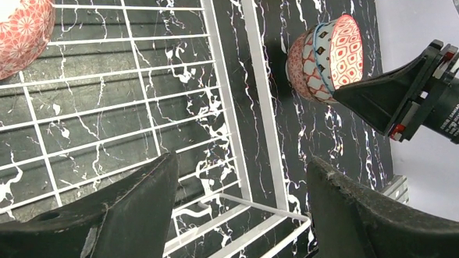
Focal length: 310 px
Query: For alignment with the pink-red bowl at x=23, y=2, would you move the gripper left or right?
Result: Left.
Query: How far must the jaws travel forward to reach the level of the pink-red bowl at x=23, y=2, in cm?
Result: 7.8 cm.
